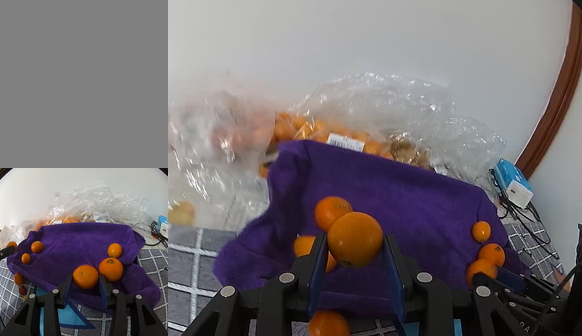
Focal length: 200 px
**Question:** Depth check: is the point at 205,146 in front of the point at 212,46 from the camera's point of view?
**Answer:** Yes

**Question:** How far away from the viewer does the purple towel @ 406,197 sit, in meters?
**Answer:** 0.289 metres

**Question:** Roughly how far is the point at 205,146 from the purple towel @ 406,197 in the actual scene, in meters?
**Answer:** 0.283 metres

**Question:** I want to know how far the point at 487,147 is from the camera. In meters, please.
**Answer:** 0.389 metres

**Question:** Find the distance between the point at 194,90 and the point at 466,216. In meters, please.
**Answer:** 0.566 metres

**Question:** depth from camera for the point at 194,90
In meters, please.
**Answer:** 0.256 metres

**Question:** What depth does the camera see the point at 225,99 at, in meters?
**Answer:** 0.197 metres

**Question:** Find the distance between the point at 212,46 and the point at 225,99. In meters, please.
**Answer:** 0.170 metres

